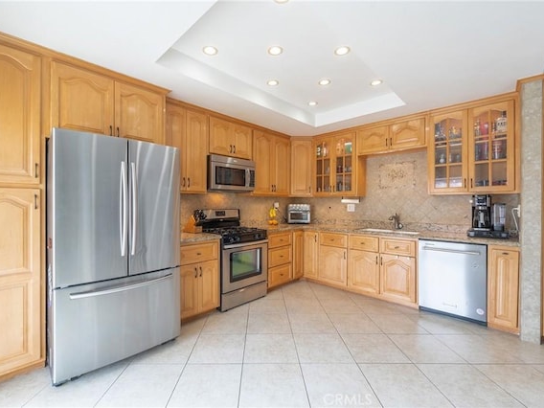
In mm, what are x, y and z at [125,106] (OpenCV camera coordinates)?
(-1322, -878, 2316)

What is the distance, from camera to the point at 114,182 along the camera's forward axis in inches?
75.7

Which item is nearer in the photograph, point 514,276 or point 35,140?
point 35,140

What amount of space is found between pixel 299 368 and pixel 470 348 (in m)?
1.57

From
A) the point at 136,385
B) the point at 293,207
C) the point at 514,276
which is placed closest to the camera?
the point at 136,385

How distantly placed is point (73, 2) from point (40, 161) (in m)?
1.11

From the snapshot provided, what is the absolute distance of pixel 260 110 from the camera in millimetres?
3204

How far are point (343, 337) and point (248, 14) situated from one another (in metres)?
2.81

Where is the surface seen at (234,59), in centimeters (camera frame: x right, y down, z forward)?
(-35, -133, 239)

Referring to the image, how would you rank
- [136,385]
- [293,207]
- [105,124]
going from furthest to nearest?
1. [293,207]
2. [105,124]
3. [136,385]

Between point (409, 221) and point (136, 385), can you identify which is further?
point (409, 221)

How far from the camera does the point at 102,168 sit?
6.14ft

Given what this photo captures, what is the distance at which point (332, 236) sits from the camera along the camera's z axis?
394 cm

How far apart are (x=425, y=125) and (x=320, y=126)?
4.48ft

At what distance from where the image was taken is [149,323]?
6.94 feet

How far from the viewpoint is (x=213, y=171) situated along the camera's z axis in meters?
3.22

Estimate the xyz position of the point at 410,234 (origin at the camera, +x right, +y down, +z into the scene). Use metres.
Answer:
(1.73, 0.38, 3.33)

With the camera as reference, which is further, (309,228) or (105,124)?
(309,228)

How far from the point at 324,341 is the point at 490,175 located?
2.52 m

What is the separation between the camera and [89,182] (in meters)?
1.82

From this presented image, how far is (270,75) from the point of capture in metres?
2.70

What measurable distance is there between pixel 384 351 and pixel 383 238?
148cm

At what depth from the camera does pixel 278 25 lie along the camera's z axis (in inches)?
75.9
